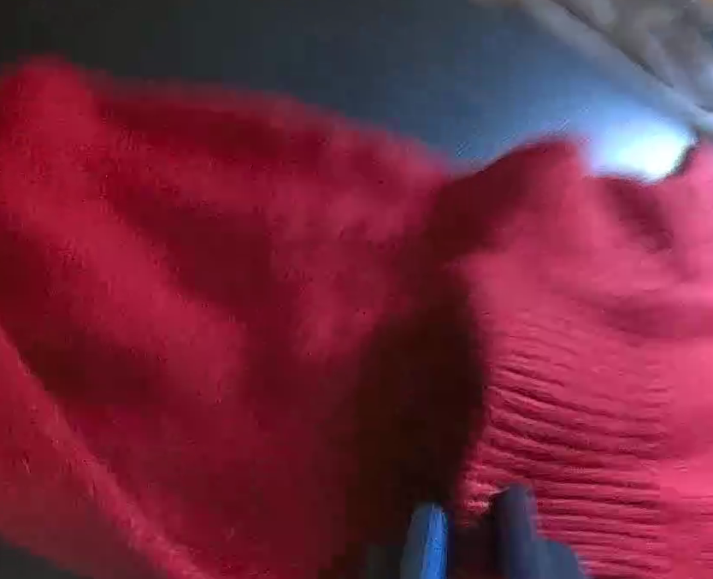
**Along the viewing direction, how far away is the sweater seen at (158, 292)? Answer in cm. Reply in plain English.**
Looking through the camera, the sweater seen at (158, 292) is about 12.8 cm away.

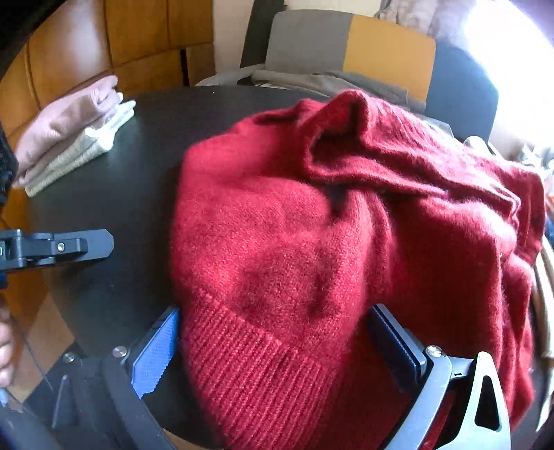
**Along the viewing direction, how far away is the rumpled red sweater seen at (294, 242)? Answer in cm. Reply in plain English.**
Looking through the camera, the rumpled red sweater seen at (294, 242) is about 11.1 cm away.

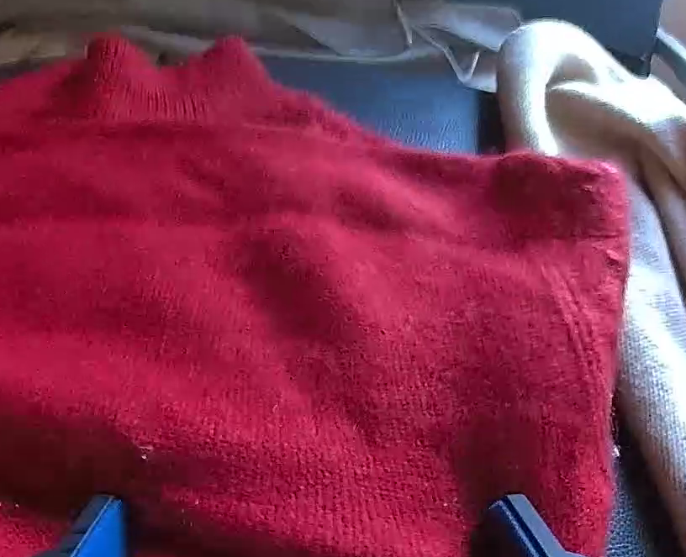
**Along the viewing direction, how far away is the point at (462, 282)? Answer in cm. Reply in plain English.**
Looking through the camera, the point at (462, 282) is about 14.6 cm away.

